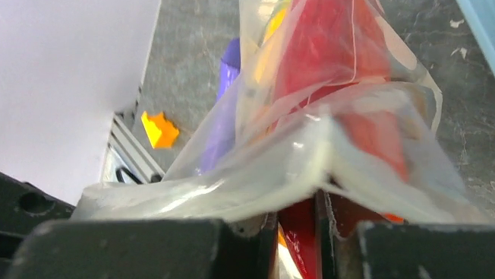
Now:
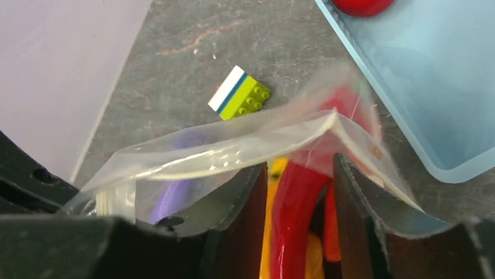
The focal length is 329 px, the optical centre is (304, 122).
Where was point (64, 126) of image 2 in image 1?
[126, 29]
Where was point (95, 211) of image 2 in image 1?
hidden
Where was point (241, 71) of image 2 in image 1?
out of view
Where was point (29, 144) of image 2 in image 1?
[99, 49]
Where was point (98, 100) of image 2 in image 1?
[152, 1]
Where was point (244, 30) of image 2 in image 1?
out of view
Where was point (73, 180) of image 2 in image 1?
[143, 83]
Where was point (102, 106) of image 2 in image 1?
[156, 7]
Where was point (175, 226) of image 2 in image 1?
on the gripper
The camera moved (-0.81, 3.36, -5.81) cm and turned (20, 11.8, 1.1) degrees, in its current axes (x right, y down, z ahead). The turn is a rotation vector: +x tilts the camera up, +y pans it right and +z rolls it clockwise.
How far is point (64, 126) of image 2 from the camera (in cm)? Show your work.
In image 1: (126, 29)
Lens distortion: small
Corrected for the turn = (126, 29) rotated by (-20, -11.8, -1.1) degrees = (34, 146)
Shift in x = 34 − 64 = -30 px
Pixels from centre = 34 − 304 = -270 px
Depth = (focal length × move right − pixels from centre × move ahead) / shift = (329 × (-0.81) − (-270) × (-5.81)) / (-30) = (-266.49 − 1568.7) / (-30) = -1835.19 / (-30) = 61.2 cm
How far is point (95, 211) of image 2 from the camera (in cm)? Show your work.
In image 1: hidden, so can't triangulate
Depth ≈ 12.9 cm
